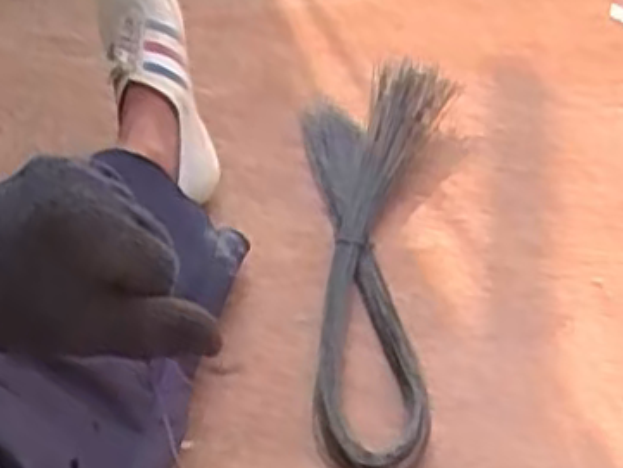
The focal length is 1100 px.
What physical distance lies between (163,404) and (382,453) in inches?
7.19

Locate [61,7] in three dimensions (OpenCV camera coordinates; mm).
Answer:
(-325, -293, 1431)

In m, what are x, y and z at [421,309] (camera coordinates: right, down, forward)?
(0.102, 0.070, 1.014)

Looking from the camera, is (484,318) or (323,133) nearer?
(484,318)

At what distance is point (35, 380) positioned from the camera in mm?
760

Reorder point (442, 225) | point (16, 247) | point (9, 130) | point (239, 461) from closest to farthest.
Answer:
1. point (16, 247)
2. point (239, 461)
3. point (442, 225)
4. point (9, 130)

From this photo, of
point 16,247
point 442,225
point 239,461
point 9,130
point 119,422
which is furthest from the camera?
point 9,130

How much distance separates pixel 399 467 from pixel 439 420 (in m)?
0.089

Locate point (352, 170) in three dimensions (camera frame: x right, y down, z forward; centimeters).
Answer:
(4.3, -6.6, 114.5)

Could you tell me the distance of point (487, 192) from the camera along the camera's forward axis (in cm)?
111.2

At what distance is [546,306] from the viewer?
1005mm

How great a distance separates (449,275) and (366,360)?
0.442 feet

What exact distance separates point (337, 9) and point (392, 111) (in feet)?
0.862

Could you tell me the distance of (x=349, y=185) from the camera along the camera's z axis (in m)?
1.136

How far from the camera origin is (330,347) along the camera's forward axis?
0.979 meters

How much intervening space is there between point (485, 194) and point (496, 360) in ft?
0.660

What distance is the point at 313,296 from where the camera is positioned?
102.6 centimetres

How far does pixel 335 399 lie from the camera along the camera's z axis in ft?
3.077

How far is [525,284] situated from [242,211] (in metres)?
0.298

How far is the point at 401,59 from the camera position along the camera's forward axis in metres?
1.230

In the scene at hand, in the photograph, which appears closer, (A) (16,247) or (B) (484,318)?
(A) (16,247)

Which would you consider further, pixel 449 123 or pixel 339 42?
pixel 339 42

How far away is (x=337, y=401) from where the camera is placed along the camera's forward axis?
938mm
